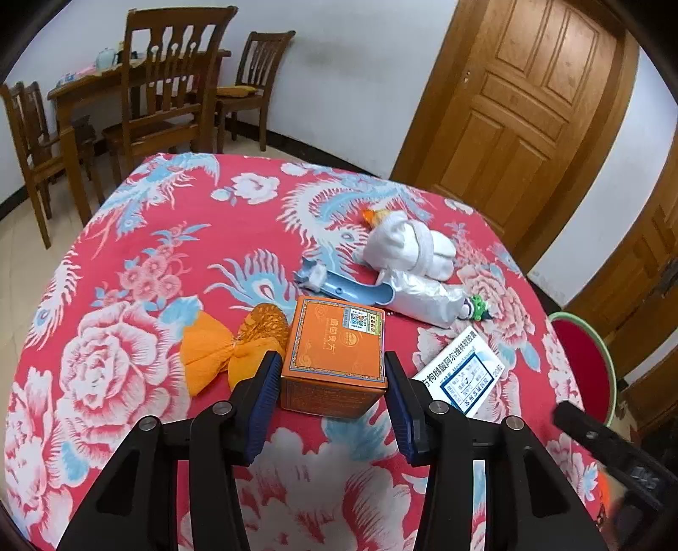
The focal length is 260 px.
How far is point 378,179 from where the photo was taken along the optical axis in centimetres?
37.8

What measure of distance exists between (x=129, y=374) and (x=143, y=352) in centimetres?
1.8

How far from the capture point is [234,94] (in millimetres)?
1174

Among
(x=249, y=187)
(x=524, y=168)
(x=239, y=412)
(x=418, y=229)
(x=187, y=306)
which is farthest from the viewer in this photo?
(x=524, y=168)

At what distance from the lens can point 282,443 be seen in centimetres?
12.4

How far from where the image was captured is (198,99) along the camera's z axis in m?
0.740

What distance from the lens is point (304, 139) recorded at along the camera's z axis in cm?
154.2

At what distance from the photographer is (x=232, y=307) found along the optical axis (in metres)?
0.173

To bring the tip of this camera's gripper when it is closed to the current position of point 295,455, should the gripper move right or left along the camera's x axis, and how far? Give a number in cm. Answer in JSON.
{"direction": "left", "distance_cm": 2.0}

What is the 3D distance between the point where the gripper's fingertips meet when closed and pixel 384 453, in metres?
0.070

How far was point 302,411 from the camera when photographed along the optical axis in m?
0.130

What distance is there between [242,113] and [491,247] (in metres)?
2.035

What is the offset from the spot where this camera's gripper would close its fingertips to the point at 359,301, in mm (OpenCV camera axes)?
(20, -26, 60)

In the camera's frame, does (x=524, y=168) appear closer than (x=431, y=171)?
Yes

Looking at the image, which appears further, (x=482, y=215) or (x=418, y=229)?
(x=482, y=215)

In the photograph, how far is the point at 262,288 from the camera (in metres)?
0.190

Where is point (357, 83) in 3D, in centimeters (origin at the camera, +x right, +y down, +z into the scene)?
(13.4, -116.8, 113.7)

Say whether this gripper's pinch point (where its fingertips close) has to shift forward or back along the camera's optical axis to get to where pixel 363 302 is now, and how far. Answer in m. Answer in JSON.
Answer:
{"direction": "forward", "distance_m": 0.058}

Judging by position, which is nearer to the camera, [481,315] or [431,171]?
[481,315]

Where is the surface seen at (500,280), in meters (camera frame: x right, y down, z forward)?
(0.215, -0.012, 0.289)

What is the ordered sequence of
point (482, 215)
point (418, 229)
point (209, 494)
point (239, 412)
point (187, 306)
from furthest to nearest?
point (482, 215) → point (418, 229) → point (187, 306) → point (239, 412) → point (209, 494)

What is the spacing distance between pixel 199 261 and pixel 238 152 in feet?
5.695

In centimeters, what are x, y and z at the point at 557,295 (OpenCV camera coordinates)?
(132.8, 3.0, 112.5)

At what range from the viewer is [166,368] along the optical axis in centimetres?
13.1

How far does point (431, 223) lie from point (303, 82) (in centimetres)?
158.0

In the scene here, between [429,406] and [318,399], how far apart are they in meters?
0.055

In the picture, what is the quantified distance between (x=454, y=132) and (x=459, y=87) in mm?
287
